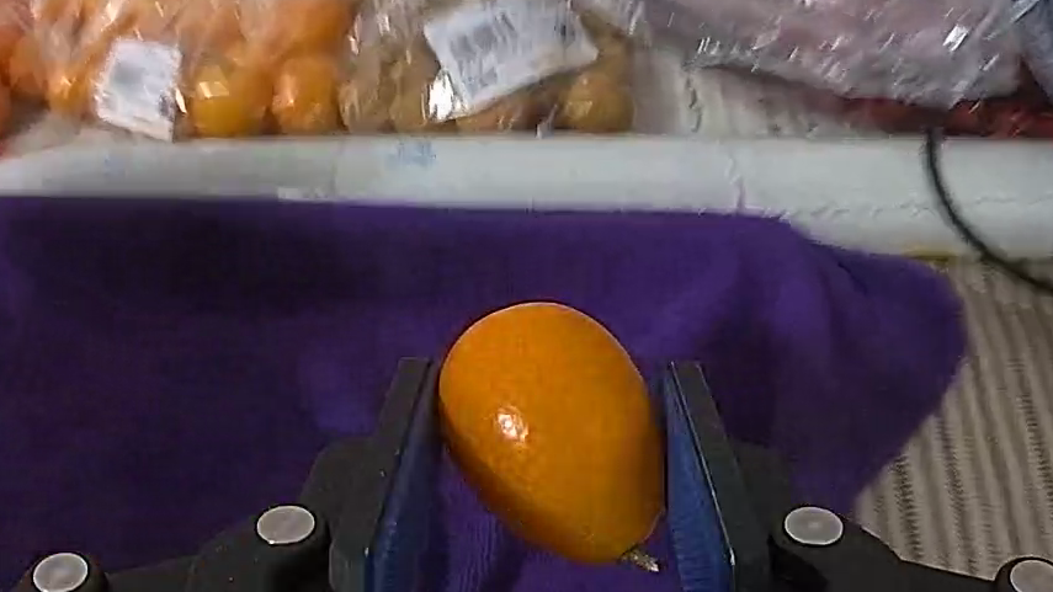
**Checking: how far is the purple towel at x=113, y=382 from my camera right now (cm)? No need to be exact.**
approximately 21 centimeters

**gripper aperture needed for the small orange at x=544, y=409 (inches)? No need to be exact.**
approximately 1 inch

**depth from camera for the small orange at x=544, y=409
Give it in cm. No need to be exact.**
approximately 10 centimeters

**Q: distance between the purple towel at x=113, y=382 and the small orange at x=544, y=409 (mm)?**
approximately 183 millimeters

